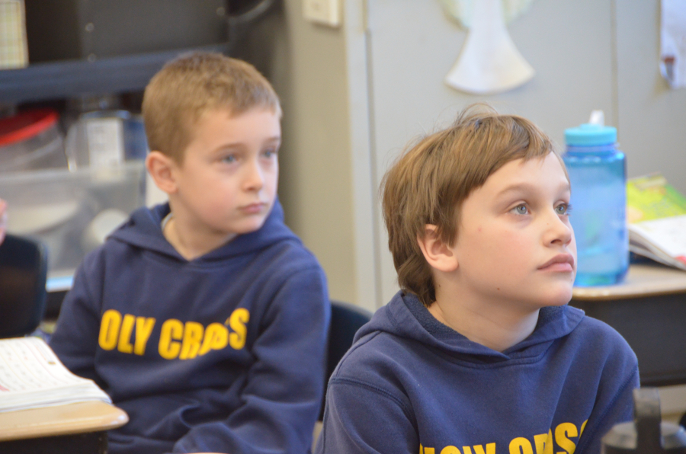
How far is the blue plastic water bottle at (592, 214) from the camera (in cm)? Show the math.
Endpoints: (591, 124), (604, 285)
Physical size ≈ 20.8 cm
Size in pixels = √((604 − 591)² + (285 − 124)²) = 162 px
Focal length ≈ 2370 px
Depth = focal length × physical size / size in pixels = 2370 × 20.8 / 162 = 304.3 cm
